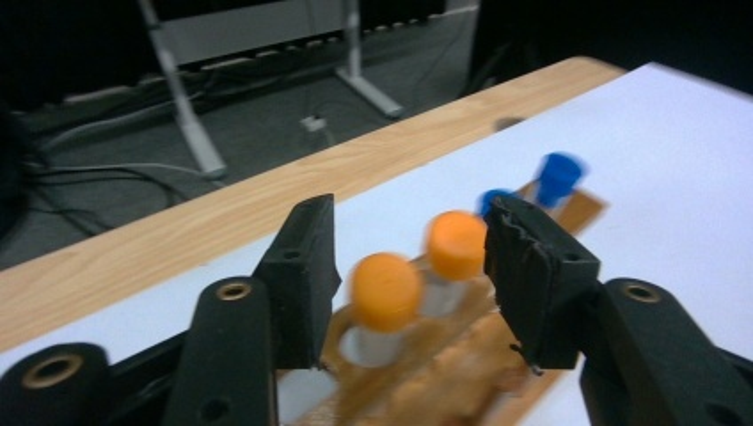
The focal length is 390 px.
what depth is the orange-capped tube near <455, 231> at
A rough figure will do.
About 12 cm
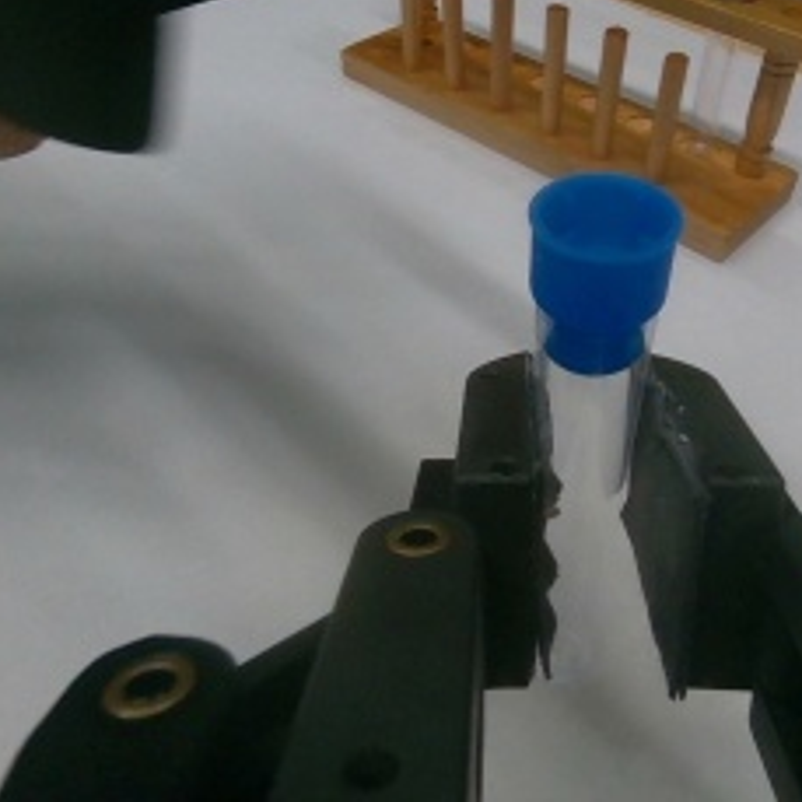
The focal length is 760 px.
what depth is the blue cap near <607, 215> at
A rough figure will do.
About 7 cm
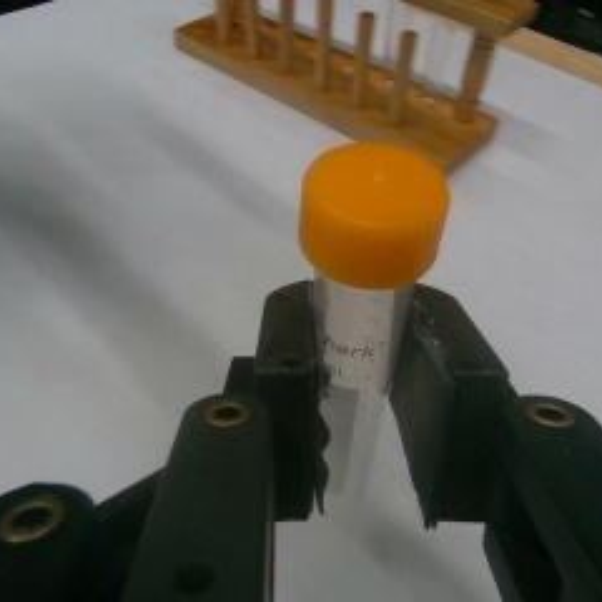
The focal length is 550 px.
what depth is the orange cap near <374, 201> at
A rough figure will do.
About 6 cm
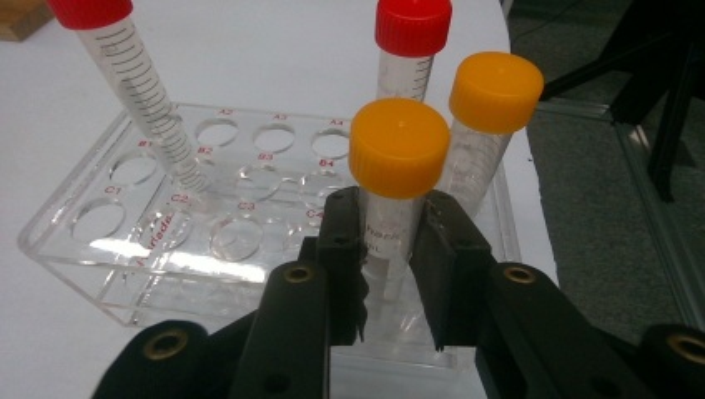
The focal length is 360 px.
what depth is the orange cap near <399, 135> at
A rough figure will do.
About 6 cm
